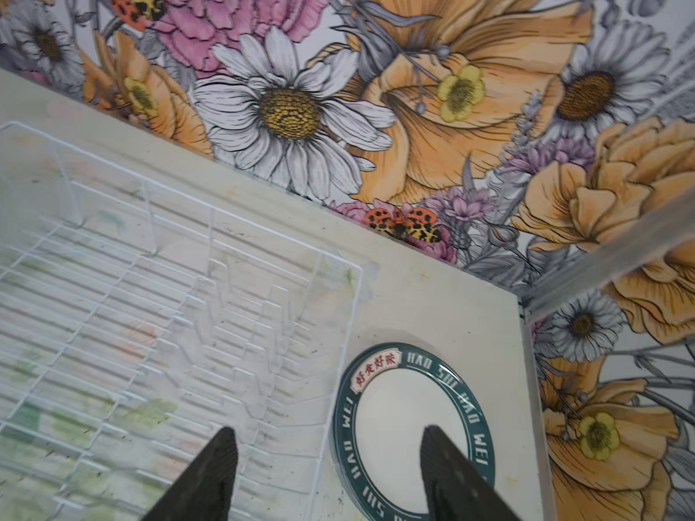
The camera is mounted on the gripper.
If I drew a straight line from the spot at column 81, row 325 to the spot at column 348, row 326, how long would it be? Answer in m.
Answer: approximately 0.341 m
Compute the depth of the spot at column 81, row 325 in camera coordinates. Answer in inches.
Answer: approximately 12.9 in
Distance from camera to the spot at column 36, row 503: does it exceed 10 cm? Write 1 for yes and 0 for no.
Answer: 1
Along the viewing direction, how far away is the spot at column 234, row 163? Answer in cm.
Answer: approximately 57.3 cm
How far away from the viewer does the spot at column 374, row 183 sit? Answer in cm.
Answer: approximately 53.4 cm
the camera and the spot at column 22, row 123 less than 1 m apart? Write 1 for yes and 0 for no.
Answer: 1
